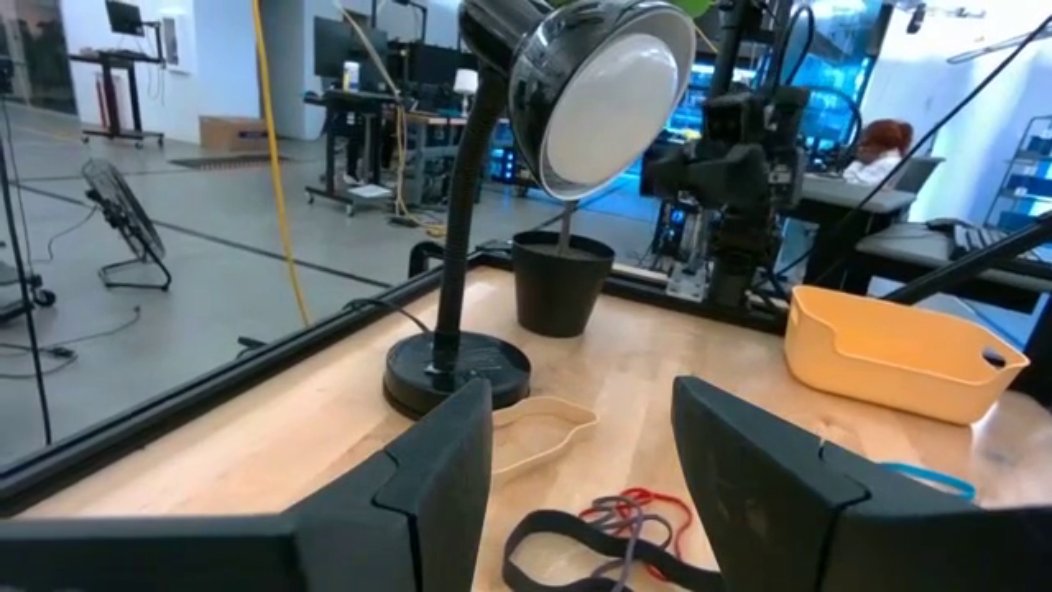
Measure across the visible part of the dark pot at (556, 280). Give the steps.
Physical size ≈ 9.5 cm
Opposite edges: (515, 280), (600, 289)
Apparent size = √((600 − 515)² + (289 − 280)²) = 85 px
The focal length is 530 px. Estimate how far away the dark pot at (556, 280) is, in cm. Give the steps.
Depth = focal length × physical size ÷ apparent size = 530 × 9.5 ÷ 85 = 59.2 cm
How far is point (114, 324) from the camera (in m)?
2.184
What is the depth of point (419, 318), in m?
0.593
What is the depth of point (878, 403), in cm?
55.1
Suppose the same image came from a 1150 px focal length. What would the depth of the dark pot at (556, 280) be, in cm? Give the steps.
Depth = focal length × physical size ÷ apparent size = 1150 × 9.5 ÷ 85 = 128.5 cm
